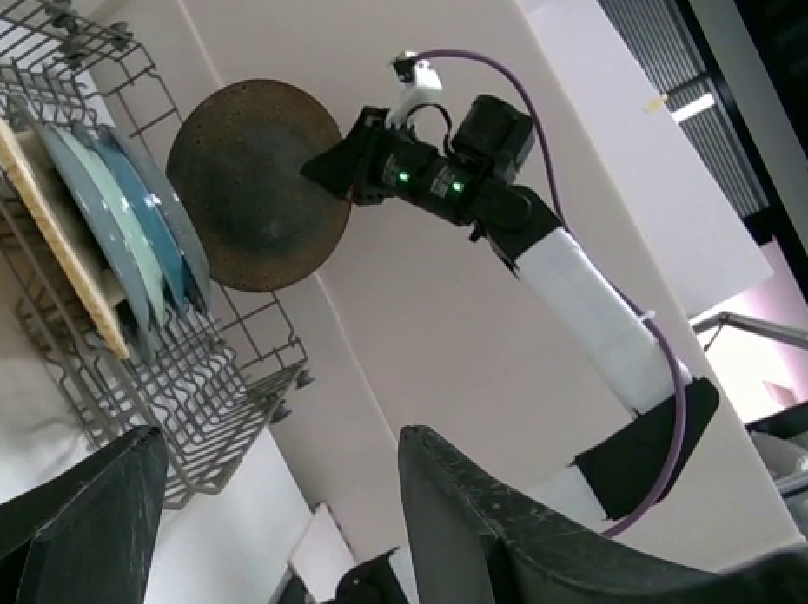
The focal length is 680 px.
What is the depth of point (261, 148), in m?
0.730
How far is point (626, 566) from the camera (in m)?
0.070
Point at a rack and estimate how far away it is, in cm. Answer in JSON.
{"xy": [225, 354], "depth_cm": 89.0}
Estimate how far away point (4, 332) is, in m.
0.521
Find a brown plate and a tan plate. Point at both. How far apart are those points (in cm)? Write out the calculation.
Brown plate: pixel (268, 224), depth ≈ 74.8 cm
Tan plate: pixel (19, 151), depth ≈ 42.1 cm
Offset across the image ≈ 13.8 cm
Depth offset = 74.8 - 42.1 = 32.7 cm
Distance = sqrt(offset across the image^2 + depth offset^2) = sqrt(13.8^2 + 32.7^2) = 35.5 cm
